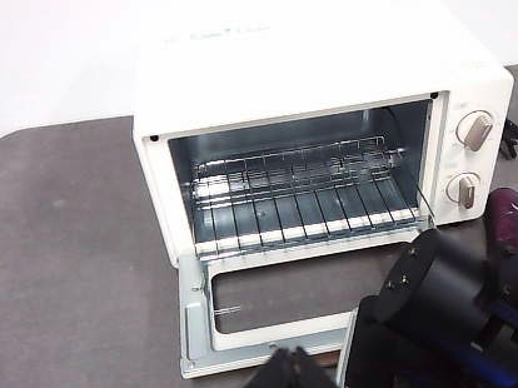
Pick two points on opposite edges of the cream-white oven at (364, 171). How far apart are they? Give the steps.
True size ≈ 35.3 cm
Endpoints: (156, 211), (497, 147)
Size in pixels = √((497 - 156)² + (211 - 147)²) = 347 px
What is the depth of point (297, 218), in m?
0.67
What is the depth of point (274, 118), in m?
0.52
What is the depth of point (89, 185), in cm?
80.4
